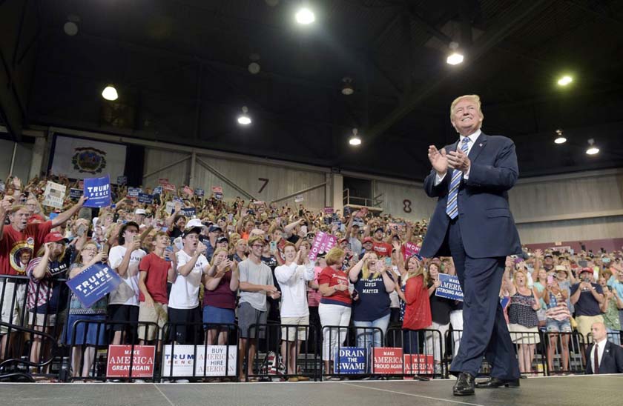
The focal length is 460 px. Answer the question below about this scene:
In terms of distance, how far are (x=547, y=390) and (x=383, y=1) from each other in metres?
15.0

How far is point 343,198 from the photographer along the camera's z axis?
22.6 meters

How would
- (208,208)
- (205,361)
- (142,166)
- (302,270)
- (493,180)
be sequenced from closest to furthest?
(493,180)
(205,361)
(302,270)
(208,208)
(142,166)

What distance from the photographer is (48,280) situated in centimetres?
503

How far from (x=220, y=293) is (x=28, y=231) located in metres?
2.44

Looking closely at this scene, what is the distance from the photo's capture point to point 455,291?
21.6 feet

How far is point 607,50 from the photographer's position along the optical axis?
1806cm

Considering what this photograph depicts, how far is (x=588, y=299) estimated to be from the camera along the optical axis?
351 inches

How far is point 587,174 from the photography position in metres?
22.5

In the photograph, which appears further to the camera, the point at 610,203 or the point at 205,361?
the point at 610,203

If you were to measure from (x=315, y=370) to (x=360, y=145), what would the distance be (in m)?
16.2

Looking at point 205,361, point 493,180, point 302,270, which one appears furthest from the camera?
point 302,270

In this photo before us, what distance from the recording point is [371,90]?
21141 millimetres

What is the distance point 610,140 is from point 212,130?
1833 cm

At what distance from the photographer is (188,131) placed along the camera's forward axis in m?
19.9

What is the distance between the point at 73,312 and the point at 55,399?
392 cm

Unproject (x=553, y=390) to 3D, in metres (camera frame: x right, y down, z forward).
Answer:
(1.24, 0.96, 2.35)

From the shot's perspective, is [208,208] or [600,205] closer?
[208,208]

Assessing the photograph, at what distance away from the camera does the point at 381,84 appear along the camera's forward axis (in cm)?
2069

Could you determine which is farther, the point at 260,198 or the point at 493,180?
the point at 260,198

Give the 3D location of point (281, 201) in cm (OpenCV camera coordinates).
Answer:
(-142, -5, 2162)

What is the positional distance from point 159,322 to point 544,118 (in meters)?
21.6

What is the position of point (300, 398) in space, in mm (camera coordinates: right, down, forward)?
(-48, 872, 2045)
